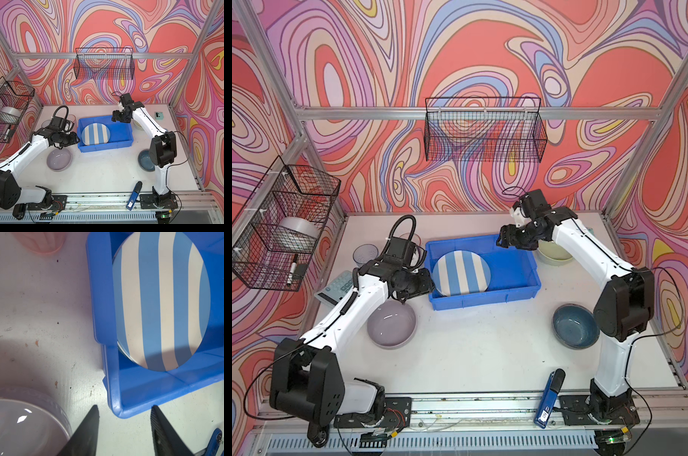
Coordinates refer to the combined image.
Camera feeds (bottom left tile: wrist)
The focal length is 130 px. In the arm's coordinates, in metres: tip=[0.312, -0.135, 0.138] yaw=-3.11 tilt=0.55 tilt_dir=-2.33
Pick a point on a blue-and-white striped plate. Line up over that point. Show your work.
Blue-and-white striped plate: pixel (160, 300)
Where the gripper would land: (110, 394)
Gap right in the image ≈ 0.095 m
Gap up in the image ≈ 0.102 m
Image right, in the arm's axes = (cos(yaw), sin(yaw)) = (cos(-3.11), sin(-3.11)) = (-1.000, -0.032)
Image up, in the arm's axes = (-sin(yaw), cos(yaw)) = (0.032, -1.000)
Move = gap right * image right + gap up * image up = 0.095 * (-1.000, -0.032) + 0.102 * (0.032, -1.000) = (-0.092, -0.105) m
New position = tip + move = (0.312, -0.135) + (-0.092, -0.105) = (0.220, -0.240) m
Length of the move = sqrt((-0.092)^2 + (-0.105)^2) = 0.140 m
Lined up already (within 0.02 m)? 0.140 >= 0.02, so no
